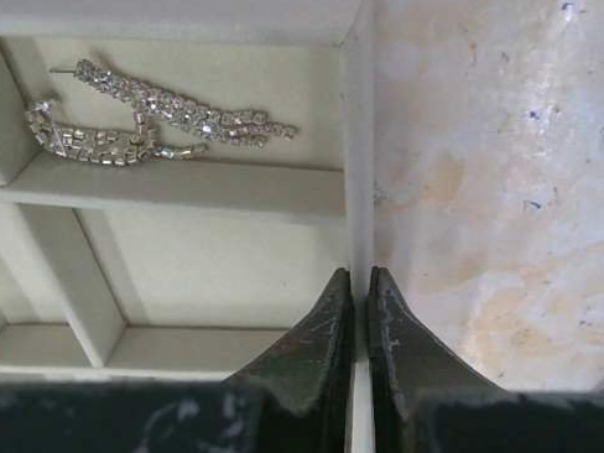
nearest pick (point (513, 266), point (78, 284)) - Point (78, 284)
point (302, 256) distance from lens - 152 mm
point (535, 329)-point (163, 21) closer to camera - Point (163, 21)
point-to-point distance point (121, 27)–point (302, 256) - 80 mm
depth of point (474, 4) - 154 mm
point (121, 27) z distance from camera - 89 mm
